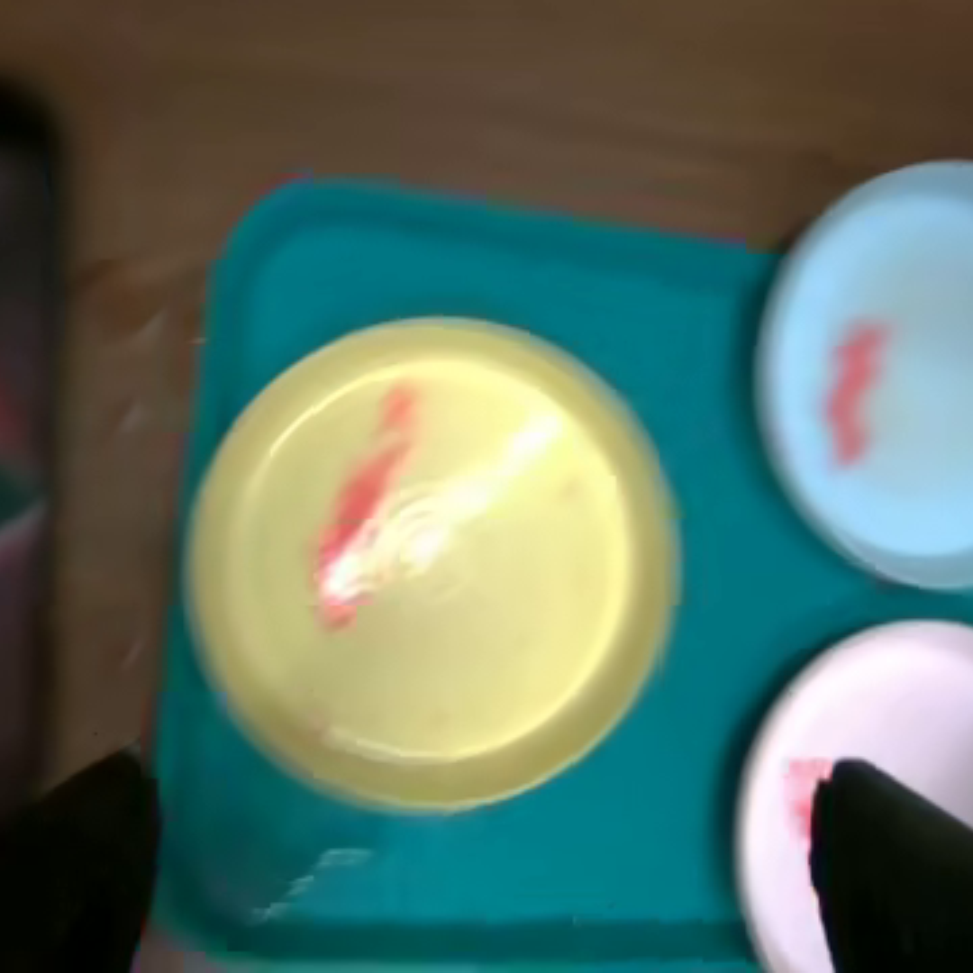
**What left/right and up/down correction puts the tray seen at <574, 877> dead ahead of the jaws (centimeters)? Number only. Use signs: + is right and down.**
(+3.5, +23.0)

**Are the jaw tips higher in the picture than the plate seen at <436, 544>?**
No

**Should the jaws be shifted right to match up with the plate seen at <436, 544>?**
No

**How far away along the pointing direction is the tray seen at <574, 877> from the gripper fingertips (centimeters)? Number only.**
18.3

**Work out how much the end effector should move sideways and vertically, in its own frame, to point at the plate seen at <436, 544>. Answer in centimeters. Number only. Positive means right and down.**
(-2.2, +10.5)

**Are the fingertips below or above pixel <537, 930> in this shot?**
Above

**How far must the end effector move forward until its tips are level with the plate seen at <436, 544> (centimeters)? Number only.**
24.0

